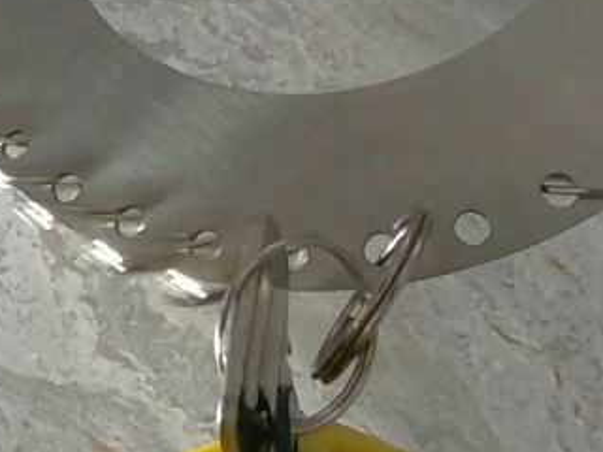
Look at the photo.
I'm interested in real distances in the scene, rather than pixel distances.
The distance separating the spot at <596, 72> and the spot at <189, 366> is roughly 9.6 centimeters.
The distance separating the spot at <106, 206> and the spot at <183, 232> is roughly 1.3 centimeters.
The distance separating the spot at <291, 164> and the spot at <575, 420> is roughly 8.1 centimeters.
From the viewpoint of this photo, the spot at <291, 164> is 10.2 centimeters away.
